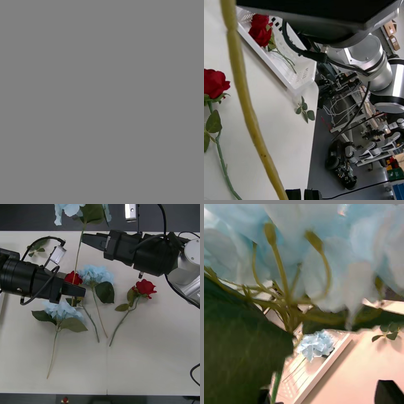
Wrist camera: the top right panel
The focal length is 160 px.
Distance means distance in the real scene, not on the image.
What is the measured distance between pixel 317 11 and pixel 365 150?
2447 millimetres

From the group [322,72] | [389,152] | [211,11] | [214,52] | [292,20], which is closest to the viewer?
[292,20]

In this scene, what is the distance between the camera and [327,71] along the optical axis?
4.576 metres

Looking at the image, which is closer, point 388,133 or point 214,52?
point 214,52

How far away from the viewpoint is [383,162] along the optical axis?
134.72 inches

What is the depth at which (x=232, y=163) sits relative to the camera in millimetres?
334

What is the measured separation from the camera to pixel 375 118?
2.995 metres

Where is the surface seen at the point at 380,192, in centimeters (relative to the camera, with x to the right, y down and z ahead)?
(171.7, 208.2, 350.6)

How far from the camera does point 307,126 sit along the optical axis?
2.282 feet

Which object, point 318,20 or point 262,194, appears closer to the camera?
point 318,20

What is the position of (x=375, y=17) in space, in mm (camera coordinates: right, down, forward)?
(36, -42, 86)

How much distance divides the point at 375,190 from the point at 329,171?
1.853 metres

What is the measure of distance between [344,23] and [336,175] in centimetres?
250.4

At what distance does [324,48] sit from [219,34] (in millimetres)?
469

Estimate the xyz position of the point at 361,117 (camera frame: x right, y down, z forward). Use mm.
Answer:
(972, 296, 2760)

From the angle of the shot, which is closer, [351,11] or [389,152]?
[351,11]

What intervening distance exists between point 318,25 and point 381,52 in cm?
25.8

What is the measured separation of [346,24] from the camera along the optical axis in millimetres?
94

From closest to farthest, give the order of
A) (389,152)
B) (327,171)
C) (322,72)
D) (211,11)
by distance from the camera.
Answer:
1. (211,11)
2. (327,171)
3. (389,152)
4. (322,72)

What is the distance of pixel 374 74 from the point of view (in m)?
0.366

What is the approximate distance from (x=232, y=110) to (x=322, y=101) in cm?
73.9

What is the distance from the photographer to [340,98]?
4375 mm

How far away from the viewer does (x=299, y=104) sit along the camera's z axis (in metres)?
0.726
